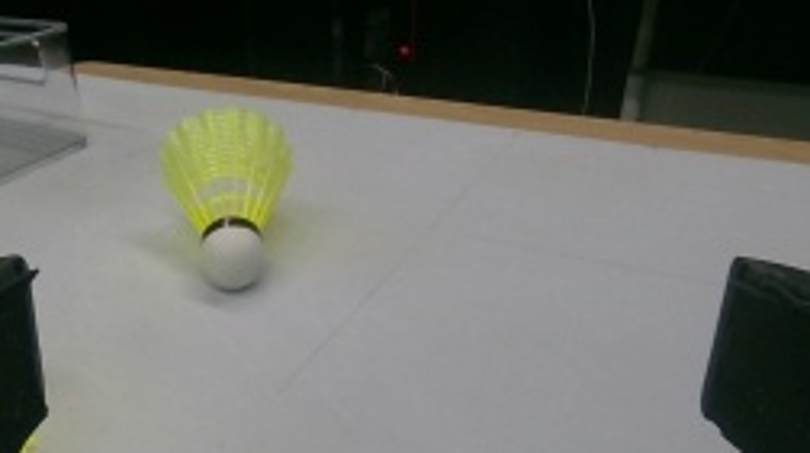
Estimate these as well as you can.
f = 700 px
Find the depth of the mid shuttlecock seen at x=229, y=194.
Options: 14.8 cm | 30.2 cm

30.2 cm

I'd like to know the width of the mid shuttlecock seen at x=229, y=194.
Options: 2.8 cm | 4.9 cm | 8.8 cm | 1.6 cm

4.9 cm

